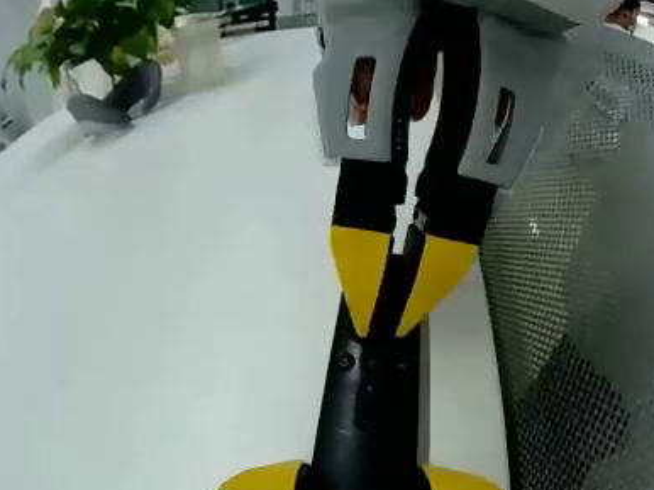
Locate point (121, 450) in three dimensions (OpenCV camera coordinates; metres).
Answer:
(-0.100, 0.090, 0.127)

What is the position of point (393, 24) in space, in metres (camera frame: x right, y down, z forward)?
(0.019, -0.073, 0.101)

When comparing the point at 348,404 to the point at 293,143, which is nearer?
the point at 348,404

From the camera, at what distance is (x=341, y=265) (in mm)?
131

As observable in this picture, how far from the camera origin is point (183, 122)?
1.452 ft

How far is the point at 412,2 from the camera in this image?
0.316 feet

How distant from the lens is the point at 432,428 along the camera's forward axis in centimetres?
12.8

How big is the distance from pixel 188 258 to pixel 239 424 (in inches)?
4.78

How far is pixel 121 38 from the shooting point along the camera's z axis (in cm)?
45.2

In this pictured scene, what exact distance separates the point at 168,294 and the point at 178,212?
89 mm

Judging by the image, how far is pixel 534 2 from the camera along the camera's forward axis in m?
0.075

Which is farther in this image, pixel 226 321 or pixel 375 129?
pixel 226 321

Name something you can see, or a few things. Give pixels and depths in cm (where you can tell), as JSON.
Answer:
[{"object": "potted plant", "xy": [114, 21]}, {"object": "long black remote control", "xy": [366, 429], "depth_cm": 12.2}, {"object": "white table", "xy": [114, 292], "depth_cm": 20.6}]

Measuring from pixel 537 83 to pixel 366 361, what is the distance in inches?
5.08

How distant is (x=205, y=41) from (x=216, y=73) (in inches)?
2.62

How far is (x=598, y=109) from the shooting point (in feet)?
0.527

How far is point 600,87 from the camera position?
0.159 m

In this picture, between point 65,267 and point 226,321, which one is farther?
point 65,267
